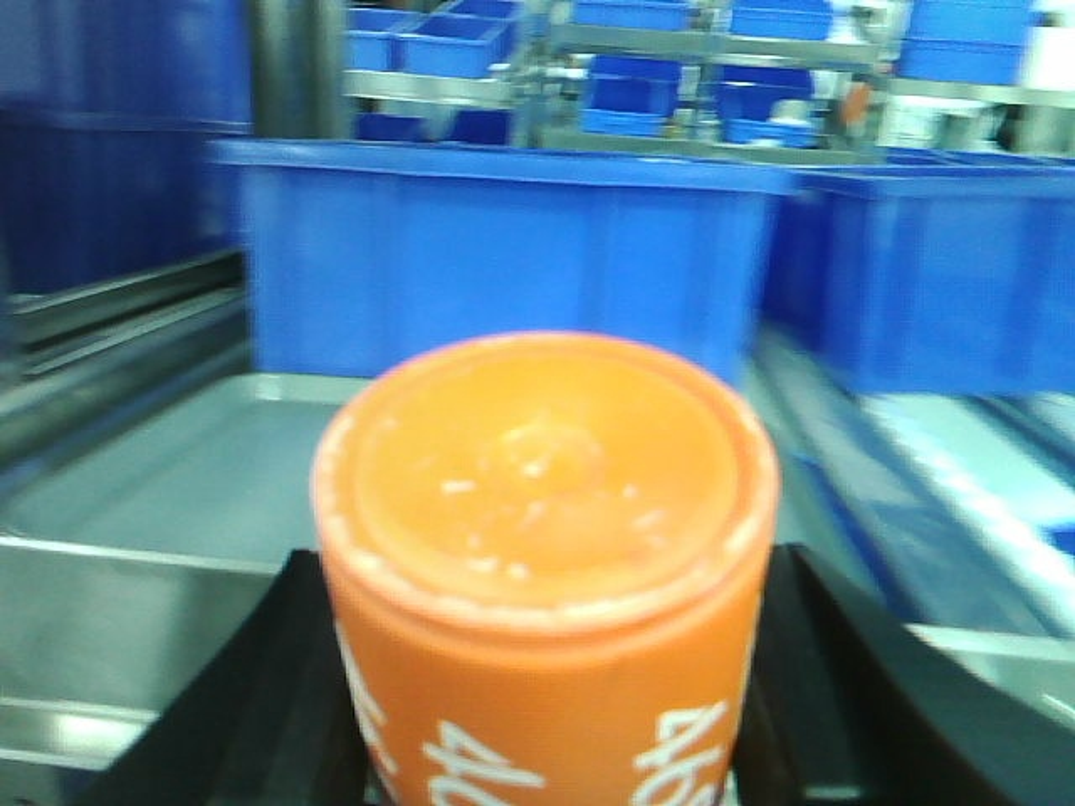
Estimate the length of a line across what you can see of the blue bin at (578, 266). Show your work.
True size ≈ 32.3 cm
Opposite edges: (252, 256), (757, 273)
Apparent size = √((757 - 252)² + (273 - 256)²) = 505 px
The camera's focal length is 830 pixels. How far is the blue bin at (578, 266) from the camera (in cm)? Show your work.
Distance from the camera = focal length × true size / apparent size = 830 × 32.3 / 505 = 53.1 cm
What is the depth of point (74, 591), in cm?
29.6
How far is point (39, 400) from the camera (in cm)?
45.0
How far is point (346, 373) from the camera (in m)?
0.544
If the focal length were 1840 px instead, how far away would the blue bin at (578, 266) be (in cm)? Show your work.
Distance from the camera = focal length × true size / apparent size = 1840 × 32.3 / 505 = 117.7 cm
